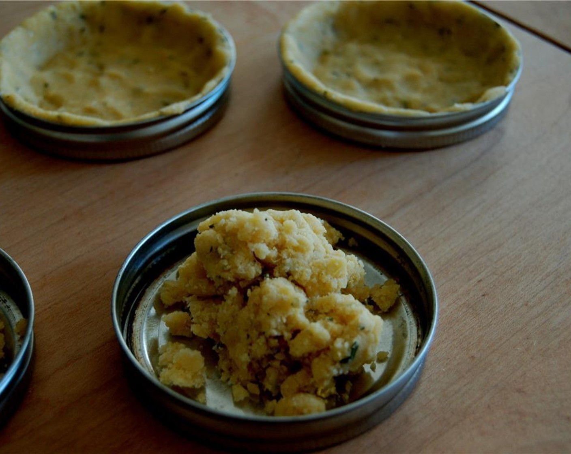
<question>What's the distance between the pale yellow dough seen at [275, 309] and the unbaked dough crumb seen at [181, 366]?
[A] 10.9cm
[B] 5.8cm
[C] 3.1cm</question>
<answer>[C] 3.1cm</answer>
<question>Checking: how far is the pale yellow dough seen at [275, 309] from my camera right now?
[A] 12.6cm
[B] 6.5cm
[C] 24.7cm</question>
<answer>[C] 24.7cm</answer>
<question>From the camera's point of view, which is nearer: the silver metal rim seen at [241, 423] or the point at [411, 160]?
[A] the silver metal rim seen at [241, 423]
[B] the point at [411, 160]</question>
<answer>[A] the silver metal rim seen at [241, 423]</answer>
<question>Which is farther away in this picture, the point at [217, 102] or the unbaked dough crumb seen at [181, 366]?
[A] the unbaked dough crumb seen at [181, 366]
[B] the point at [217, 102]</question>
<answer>[B] the point at [217, 102]</answer>
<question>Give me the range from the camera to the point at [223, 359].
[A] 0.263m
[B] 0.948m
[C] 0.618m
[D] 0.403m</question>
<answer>[A] 0.263m</answer>
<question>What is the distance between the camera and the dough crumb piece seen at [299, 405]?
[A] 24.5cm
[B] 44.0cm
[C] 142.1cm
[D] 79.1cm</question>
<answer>[A] 24.5cm</answer>
